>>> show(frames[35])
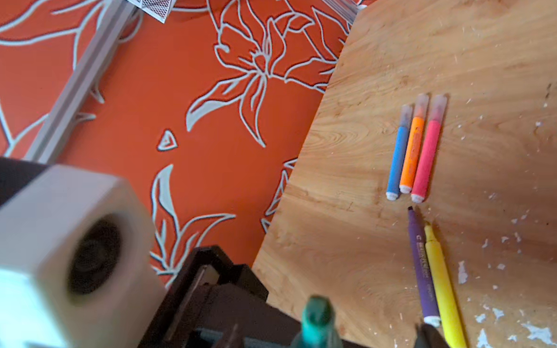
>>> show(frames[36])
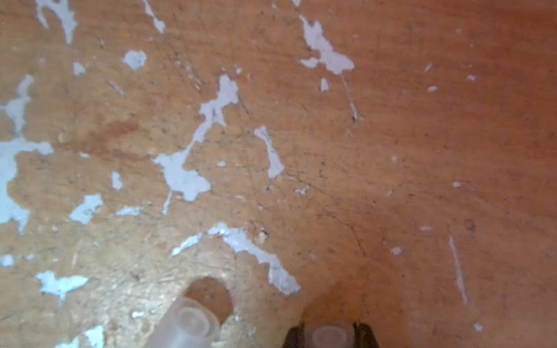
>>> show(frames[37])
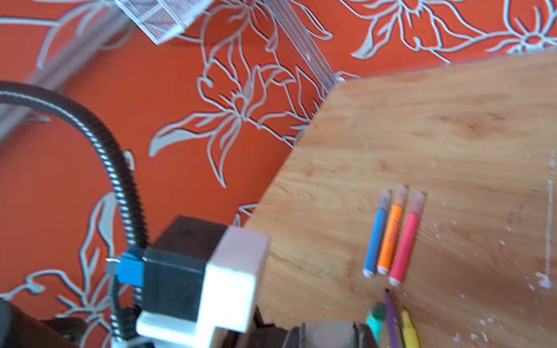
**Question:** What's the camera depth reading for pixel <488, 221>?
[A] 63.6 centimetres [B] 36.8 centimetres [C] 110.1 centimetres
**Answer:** B

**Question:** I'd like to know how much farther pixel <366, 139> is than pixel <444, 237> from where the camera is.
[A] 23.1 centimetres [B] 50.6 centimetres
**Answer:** A

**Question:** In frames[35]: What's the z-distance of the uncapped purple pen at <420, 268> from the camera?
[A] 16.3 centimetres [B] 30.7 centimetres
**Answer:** B

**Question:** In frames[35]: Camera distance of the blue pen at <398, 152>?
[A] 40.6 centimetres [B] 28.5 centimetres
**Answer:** A

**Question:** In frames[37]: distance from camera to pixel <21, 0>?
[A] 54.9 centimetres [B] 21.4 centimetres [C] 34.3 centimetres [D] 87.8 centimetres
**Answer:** A

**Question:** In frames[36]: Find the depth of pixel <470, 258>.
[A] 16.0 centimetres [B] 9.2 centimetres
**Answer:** B

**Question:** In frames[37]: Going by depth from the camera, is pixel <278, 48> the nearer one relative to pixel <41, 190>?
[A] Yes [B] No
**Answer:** B

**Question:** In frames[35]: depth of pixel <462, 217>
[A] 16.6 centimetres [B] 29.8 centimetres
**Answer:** B

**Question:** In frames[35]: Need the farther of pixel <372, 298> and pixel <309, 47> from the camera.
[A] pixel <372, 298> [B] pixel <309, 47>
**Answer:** B

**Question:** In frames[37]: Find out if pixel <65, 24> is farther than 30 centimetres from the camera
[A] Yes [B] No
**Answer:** A

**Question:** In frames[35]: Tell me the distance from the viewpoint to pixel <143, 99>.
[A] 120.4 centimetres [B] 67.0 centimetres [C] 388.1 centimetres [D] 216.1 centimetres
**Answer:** B

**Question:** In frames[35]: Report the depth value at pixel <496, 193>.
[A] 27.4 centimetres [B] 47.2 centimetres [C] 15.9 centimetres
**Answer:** A

